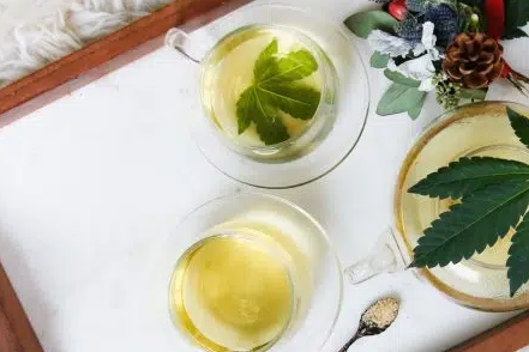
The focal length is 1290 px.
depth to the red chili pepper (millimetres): 1020
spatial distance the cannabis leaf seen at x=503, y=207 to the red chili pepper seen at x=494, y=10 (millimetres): 180
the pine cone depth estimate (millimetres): 974
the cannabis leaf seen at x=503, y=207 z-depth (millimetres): 917
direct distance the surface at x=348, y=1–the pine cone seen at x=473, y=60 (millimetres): 127
